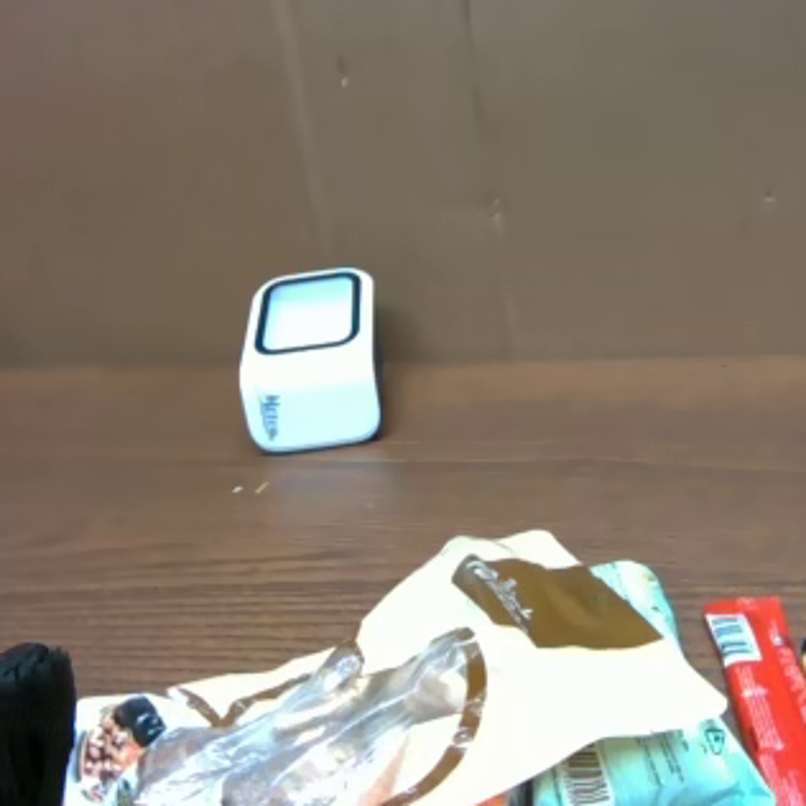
Depth comparison of the red stick pack and the white barcode scanner: the farther is the white barcode scanner.
To fit around the white barcode scanner, the fingers should spread 4 inches.
